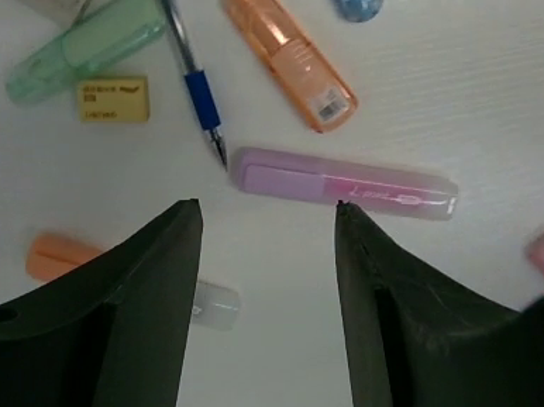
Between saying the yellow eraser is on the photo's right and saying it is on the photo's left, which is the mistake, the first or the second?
the first
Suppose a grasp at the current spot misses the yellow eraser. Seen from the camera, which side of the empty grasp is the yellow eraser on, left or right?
left
